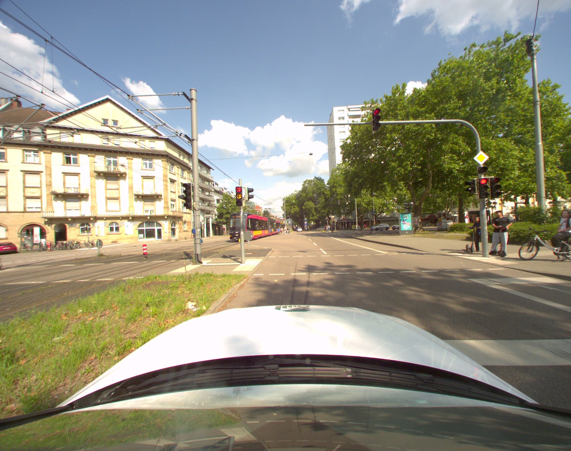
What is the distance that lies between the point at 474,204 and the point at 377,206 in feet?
122

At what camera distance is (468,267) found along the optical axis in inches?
277

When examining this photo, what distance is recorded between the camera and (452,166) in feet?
62.9

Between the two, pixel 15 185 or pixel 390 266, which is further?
pixel 15 185

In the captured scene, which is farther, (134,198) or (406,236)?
(134,198)

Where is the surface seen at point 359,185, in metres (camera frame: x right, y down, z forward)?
(10.26, -5.69, 31.38)

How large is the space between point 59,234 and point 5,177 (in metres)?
9.88

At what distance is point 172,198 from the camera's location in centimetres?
4009

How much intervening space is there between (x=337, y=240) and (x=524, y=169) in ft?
73.1

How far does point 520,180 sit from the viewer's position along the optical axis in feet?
87.4

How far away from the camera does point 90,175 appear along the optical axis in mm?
34145

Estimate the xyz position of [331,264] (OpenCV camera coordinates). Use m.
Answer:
(1.60, 1.52, 8.20)

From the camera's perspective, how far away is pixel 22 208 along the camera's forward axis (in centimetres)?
3103

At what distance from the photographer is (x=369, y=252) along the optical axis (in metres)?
11.5

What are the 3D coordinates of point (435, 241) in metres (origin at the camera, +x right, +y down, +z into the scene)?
(9.92, 1.18, 14.48)

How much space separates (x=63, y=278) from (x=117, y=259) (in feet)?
18.2

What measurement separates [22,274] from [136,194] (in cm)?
3123

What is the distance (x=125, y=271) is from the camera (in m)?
8.42

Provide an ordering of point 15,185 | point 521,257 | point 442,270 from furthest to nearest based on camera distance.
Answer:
point 15,185, point 521,257, point 442,270

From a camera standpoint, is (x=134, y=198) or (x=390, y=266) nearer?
(x=390, y=266)

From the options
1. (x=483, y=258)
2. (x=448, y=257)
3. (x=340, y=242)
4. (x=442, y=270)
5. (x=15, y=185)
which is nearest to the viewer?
(x=442, y=270)

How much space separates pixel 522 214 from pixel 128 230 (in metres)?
46.8

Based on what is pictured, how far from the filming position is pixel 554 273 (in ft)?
18.6
